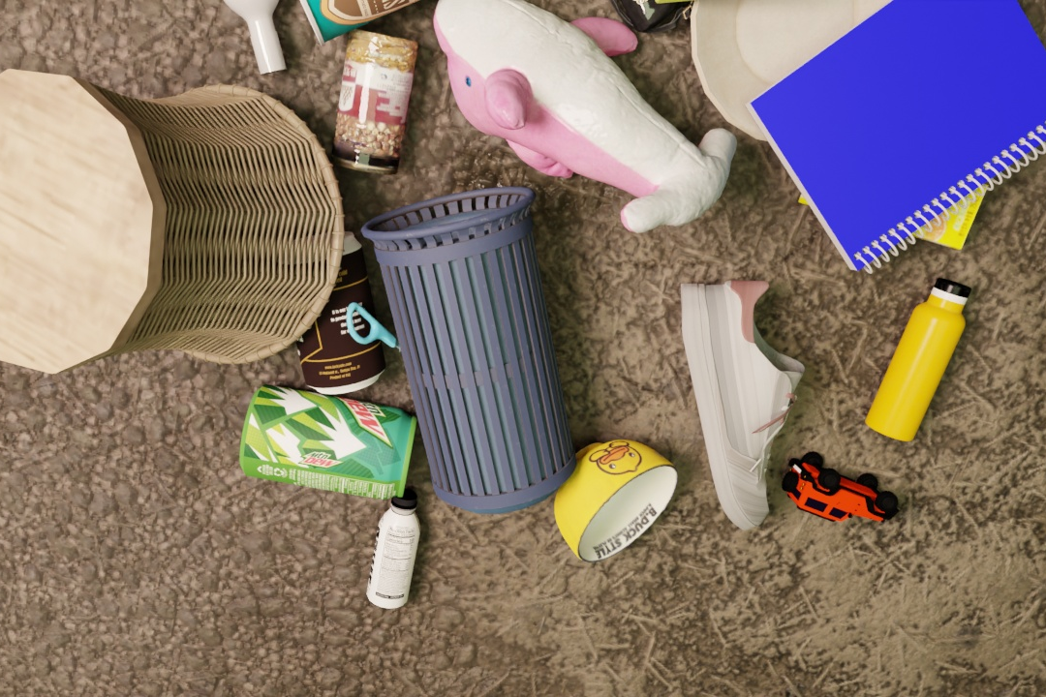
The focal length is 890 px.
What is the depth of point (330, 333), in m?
0.727
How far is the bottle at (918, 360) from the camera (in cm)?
78.9
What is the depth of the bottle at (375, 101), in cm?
71.7
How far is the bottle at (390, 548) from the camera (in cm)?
84.8
